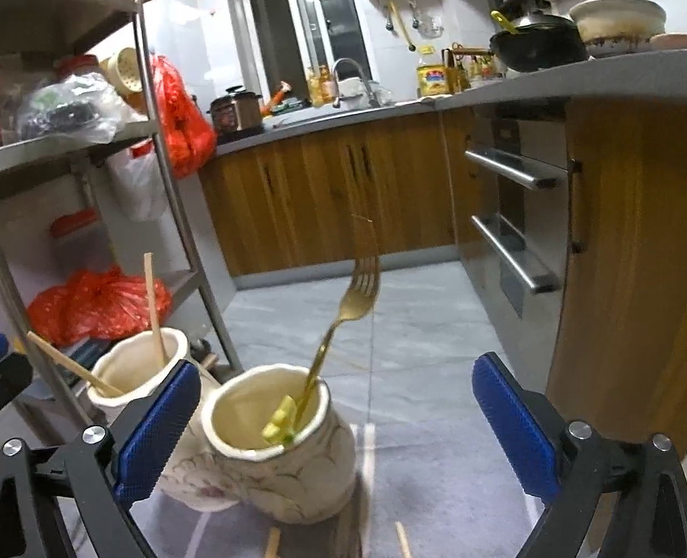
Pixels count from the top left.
The estimated depth of the gold fork near (353, 299) from the camera is 19.7 cm.
Looking through the camera, the grey mat near (448, 480) is about 21.0 cm away.
The spot at (588, 339) lies at a distance from the gold fork near (353, 299) of about 47.4 cm.
Taking the spot at (588, 339) as the reference, the spot at (561, 263) is farther away by 8.3 cm.
Looking through the camera, the yellow-handled utensil near (281, 421) is about 14.3 cm away.
From the viewpoint of this photo, the spot at (363, 209) is 158.7 cm away.
